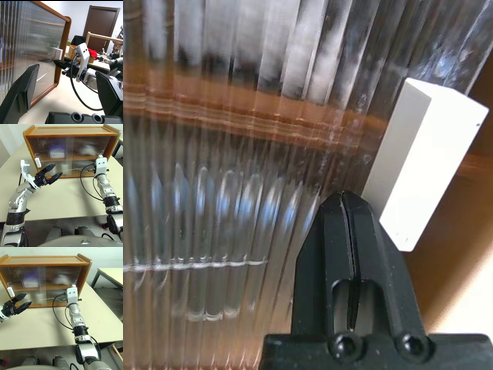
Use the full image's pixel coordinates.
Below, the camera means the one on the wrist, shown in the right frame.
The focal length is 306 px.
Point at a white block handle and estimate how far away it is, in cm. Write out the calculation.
Location: (425, 161)
Edges: (380, 145), (449, 182)
Size in the image = sqrt((449 - 380)^2 + (182 - 145)^2) = 78 px
Real size: about 2.3 cm
Distance from the camera = focal length * real size / size in the image = 306 * 2.3 / 78 = 9.0 cm
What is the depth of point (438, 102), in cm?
7.6
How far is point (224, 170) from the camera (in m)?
0.105
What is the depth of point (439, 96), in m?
0.076
